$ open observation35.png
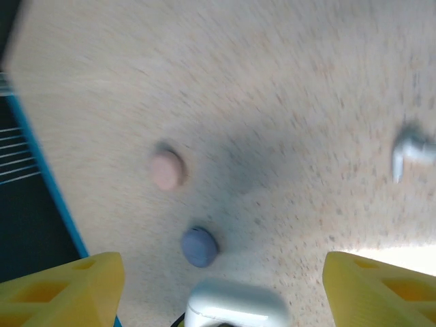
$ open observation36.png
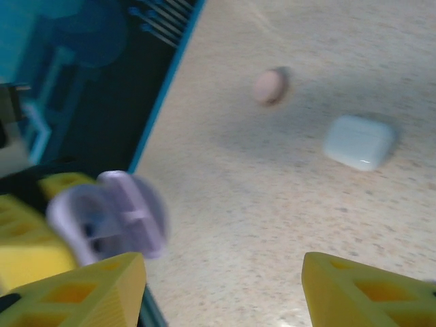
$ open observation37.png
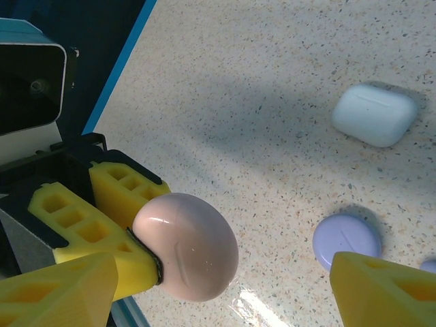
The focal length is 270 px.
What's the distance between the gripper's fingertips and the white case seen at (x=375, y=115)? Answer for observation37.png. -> 18.7 cm
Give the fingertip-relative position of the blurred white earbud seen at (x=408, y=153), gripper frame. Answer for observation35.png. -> 12.0 cm right; 0.5 cm up; 8.8 cm forward
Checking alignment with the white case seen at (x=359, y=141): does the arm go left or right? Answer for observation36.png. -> Right
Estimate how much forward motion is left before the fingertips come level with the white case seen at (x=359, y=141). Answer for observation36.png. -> 14.7 cm
